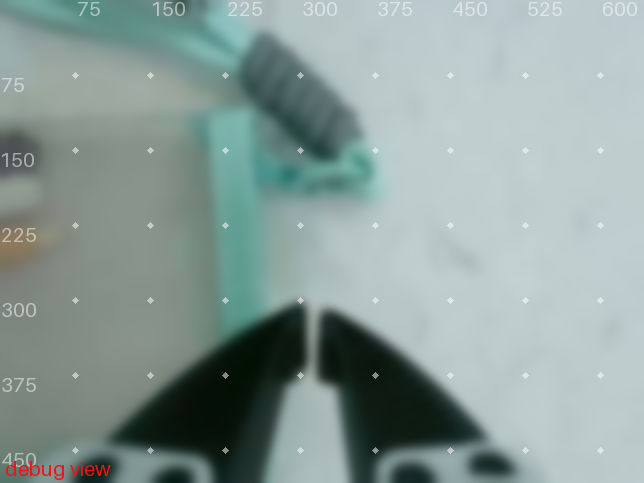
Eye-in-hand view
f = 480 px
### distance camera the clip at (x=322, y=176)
149 mm

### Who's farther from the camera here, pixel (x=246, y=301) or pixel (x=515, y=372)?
Pixel (x=515, y=372)

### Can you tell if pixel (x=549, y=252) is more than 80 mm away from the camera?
Yes

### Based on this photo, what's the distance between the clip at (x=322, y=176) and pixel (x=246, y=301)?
45 mm

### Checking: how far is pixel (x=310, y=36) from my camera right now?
155 mm

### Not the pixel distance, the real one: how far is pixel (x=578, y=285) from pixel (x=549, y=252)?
16 mm

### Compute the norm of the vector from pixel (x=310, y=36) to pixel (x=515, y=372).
135 mm

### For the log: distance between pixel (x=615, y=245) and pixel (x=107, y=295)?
175 mm

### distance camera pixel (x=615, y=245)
163 mm

